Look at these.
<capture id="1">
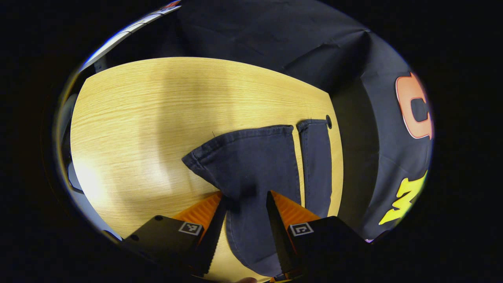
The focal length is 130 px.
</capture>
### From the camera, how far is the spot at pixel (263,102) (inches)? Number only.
7.4

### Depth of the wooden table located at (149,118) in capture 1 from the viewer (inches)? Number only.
3.7

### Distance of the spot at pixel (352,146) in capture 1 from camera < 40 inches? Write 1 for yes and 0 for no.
1

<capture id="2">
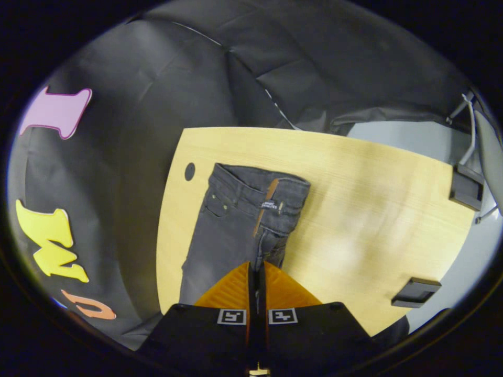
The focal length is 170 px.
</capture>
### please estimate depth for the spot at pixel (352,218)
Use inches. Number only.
7.8

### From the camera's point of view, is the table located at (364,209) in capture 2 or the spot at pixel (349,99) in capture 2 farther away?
spot at pixel (349,99) in capture 2

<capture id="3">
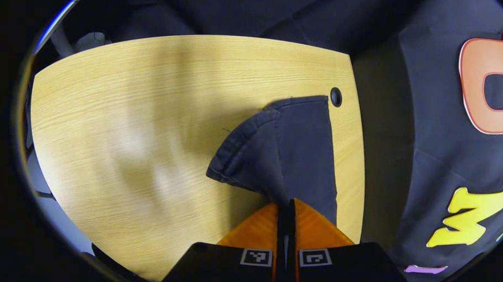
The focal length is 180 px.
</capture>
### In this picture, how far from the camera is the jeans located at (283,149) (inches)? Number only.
11.8

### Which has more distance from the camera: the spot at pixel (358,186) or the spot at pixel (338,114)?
spot at pixel (358,186)

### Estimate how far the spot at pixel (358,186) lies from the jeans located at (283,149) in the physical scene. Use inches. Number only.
15.6

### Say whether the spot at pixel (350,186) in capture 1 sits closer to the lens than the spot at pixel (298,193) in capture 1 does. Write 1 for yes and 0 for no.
0

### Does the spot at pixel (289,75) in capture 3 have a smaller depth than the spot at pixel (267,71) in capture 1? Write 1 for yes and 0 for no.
0

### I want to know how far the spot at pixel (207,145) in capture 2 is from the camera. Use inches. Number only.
17.0

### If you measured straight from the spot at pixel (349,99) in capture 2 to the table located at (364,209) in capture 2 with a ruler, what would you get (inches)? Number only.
32.1

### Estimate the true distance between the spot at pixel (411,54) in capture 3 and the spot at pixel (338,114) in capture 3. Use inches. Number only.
11.3

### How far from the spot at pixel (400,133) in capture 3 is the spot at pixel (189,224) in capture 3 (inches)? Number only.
21.4

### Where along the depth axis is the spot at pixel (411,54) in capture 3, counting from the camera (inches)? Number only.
10.1

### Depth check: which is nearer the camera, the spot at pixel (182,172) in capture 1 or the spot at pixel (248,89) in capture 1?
spot at pixel (182,172) in capture 1

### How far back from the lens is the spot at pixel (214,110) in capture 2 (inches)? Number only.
21.3

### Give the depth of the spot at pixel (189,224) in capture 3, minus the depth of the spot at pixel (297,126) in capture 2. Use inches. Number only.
-28.4

